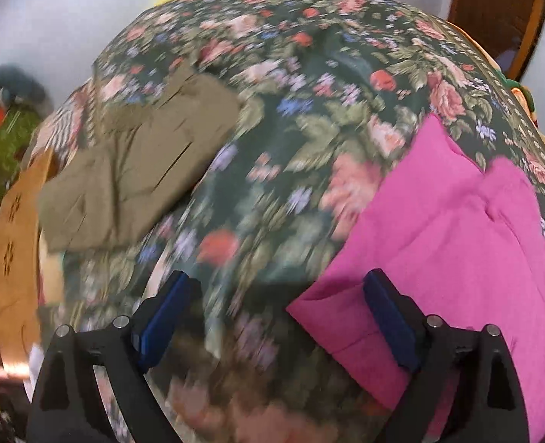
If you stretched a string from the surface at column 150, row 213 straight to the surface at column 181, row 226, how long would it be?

Roughly 11.0 centimetres in a straight line.

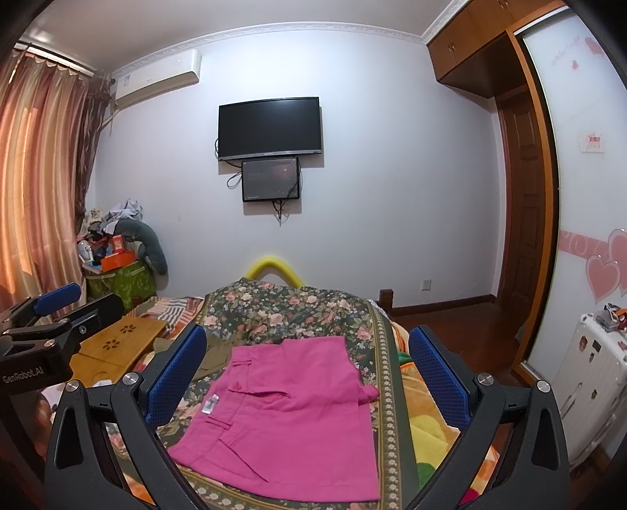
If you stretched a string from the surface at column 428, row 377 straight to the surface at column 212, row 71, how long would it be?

Roughly 219.2 centimetres in a straight line.

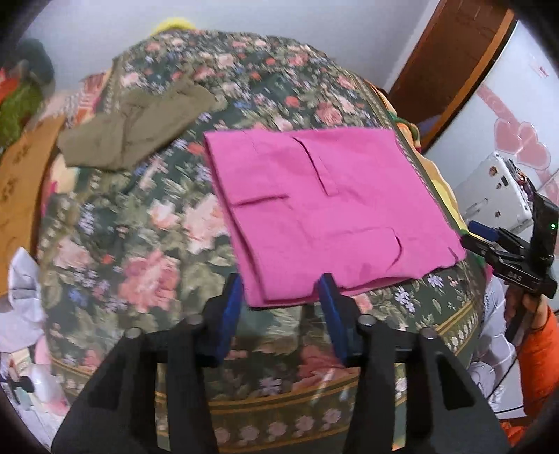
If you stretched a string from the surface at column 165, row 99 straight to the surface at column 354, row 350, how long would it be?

Roughly 49.0 centimetres in a straight line.

